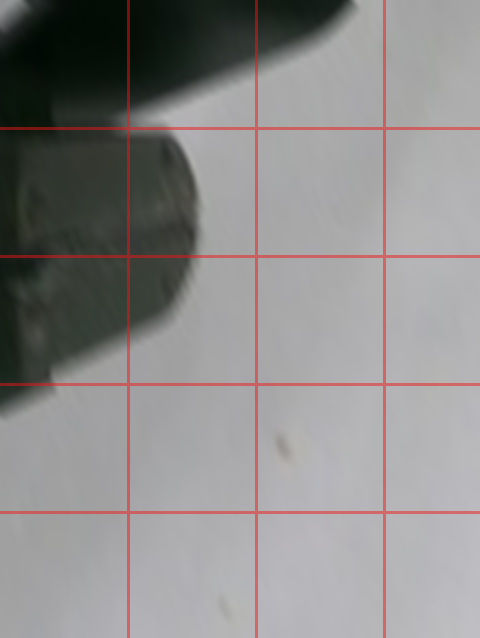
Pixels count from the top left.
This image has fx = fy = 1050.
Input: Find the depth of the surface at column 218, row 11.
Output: Estimated at 0.069 m.
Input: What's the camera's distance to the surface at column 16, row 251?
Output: About 0.075 m from the camera.
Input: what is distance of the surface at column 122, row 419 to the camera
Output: Around 0.142 m.
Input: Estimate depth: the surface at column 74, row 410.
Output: Its depth is about 0.138 m.
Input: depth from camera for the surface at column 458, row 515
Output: The depth is 0.172 m.
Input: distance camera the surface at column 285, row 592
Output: It's about 0.156 m away.
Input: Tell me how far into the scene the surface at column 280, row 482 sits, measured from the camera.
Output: Close to 0.155 m.
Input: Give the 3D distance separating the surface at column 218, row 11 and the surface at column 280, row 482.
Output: Just about 0.096 m.
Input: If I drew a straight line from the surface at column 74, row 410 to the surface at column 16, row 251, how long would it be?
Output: The distance is about 0.066 m.
